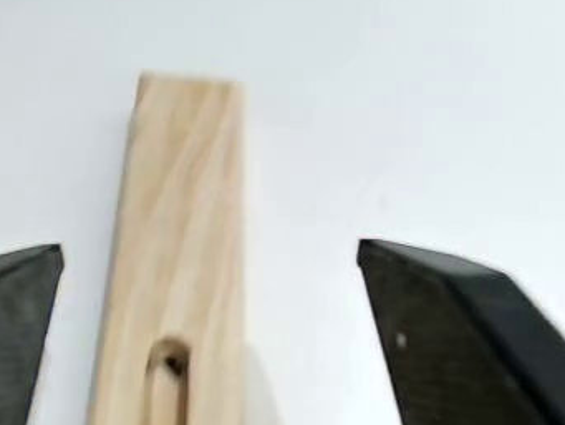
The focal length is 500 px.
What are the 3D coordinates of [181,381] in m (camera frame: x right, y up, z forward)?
(-0.023, -0.039, 0.112)

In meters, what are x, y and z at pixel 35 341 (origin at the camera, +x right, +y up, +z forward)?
(-0.043, -0.023, 0.082)

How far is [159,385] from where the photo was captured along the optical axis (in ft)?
0.358

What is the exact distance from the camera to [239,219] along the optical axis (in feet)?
0.440

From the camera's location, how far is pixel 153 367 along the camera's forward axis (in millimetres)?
111

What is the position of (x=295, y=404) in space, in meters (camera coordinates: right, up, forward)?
(0.003, -0.048, 0.127)

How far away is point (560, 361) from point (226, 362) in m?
0.068

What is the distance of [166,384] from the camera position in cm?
11.0

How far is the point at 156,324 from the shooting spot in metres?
0.115

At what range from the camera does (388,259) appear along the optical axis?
9.5 centimetres

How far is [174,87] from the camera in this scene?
15.6cm

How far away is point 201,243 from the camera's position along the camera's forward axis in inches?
5.06

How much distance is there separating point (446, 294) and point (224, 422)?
0.190 feet

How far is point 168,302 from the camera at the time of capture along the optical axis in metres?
0.119
